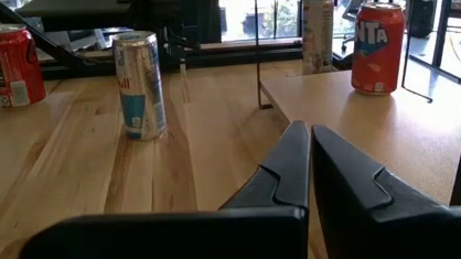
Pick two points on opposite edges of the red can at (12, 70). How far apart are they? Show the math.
Physical span ≈ 12.1 cm
Edge pixels: (2, 25), (21, 105)
Span in the image = √((21 − 2)² + (105 − 25)²) = 82 px
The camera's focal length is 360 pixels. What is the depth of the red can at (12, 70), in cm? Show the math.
Distance = focal length × physical span / span in the image = 360 × 12.1 / 82 = 53.1 cm
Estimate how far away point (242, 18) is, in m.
3.174
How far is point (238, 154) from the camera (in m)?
0.443
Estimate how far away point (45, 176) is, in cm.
39.2
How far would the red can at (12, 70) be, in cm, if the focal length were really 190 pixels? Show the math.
Distance = focal length × physical span / span in the image = 190 × 12.1 / 82 = 28.0 cm
